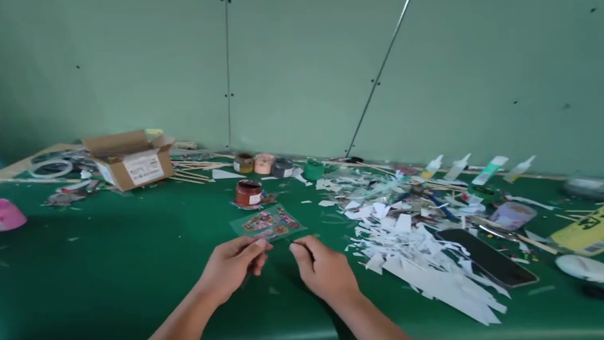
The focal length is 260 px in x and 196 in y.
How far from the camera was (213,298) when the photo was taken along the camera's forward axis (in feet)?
0.83

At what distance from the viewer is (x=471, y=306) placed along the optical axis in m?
0.36

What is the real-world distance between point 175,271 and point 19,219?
0.30 m

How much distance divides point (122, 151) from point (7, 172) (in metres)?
0.29

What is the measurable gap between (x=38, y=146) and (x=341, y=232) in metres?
1.10

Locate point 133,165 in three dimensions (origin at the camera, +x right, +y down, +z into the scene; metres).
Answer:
(-0.352, -0.014, 0.511)

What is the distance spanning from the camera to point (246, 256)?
302 mm

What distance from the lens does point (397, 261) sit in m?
0.43

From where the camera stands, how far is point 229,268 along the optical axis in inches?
11.13

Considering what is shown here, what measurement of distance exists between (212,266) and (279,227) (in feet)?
0.65

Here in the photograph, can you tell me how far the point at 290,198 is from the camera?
584mm

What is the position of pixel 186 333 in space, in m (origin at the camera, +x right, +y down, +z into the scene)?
(-0.115, 0.217, 0.205)

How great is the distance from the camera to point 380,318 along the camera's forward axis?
276 mm

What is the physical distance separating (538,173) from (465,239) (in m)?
0.69

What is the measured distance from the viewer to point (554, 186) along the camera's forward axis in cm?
89.4

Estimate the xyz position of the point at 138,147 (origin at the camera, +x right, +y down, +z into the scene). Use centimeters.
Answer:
(-37.3, -6.6, 57.2)

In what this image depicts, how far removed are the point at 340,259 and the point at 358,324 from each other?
0.10 metres

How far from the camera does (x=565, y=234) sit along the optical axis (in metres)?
0.53
